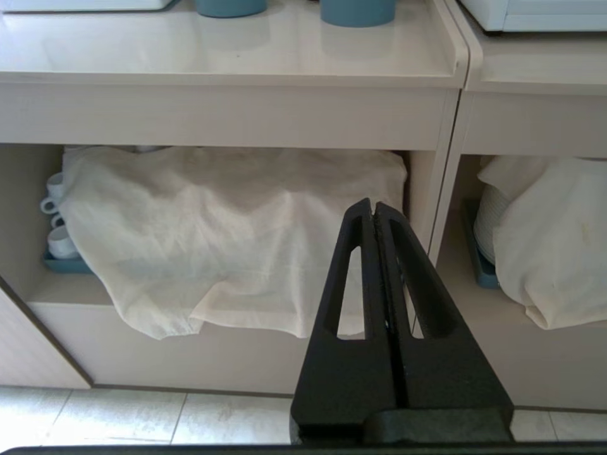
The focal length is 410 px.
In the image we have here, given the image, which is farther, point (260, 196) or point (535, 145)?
point (260, 196)

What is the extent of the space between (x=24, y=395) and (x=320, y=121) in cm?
118.6

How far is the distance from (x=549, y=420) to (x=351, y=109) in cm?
99.0

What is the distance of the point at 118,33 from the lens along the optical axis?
63.6cm

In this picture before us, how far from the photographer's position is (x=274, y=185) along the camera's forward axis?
801 millimetres

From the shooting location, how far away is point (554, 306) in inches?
29.84

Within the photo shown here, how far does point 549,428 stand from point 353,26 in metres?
1.049

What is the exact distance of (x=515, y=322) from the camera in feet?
2.585

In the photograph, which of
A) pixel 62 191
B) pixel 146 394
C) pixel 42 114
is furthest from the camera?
pixel 146 394

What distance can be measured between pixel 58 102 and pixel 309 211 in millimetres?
415

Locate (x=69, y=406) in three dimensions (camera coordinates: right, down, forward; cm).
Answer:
(-62.6, 48.1, 115.8)

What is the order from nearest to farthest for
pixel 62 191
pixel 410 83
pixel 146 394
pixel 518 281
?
pixel 410 83 < pixel 518 281 < pixel 62 191 < pixel 146 394

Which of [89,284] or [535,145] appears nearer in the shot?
[535,145]

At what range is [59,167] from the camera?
0.994 meters

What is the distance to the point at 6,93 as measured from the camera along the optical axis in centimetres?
56.4

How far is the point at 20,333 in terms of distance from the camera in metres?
0.975

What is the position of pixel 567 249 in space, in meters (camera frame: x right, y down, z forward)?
(0.496, 0.042, 0.734)

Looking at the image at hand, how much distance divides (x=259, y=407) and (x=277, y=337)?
1.035 ft

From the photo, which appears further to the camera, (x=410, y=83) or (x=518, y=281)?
(x=518, y=281)

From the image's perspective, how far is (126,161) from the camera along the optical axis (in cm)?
90.6

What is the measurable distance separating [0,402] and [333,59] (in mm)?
1284

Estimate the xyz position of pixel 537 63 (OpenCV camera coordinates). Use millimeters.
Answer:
(292, -205, 492)

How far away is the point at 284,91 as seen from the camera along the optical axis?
51.1 centimetres
